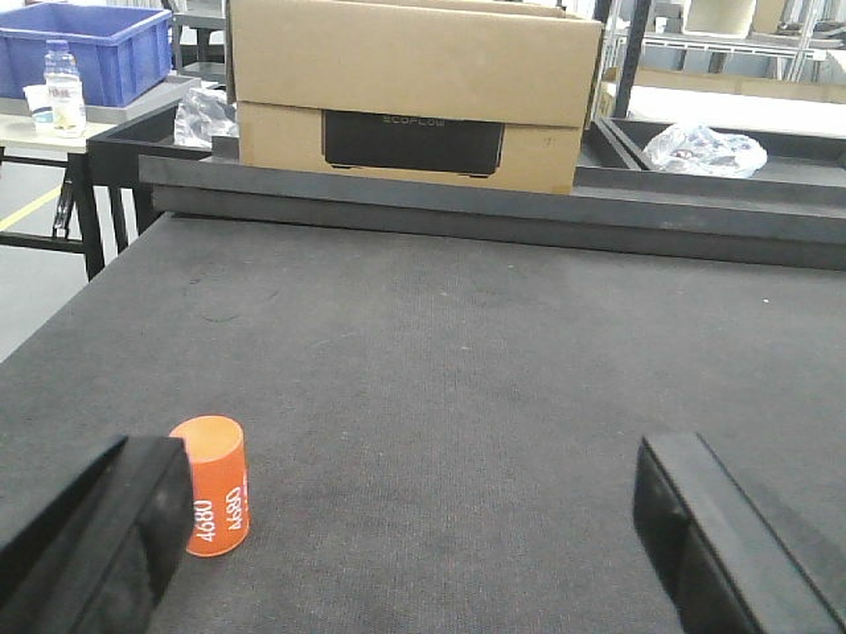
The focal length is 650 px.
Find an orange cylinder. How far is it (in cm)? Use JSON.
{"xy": [213, 439], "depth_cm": 40.1}
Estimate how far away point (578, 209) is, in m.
0.86
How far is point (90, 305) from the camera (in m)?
0.69
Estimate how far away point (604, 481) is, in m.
0.51
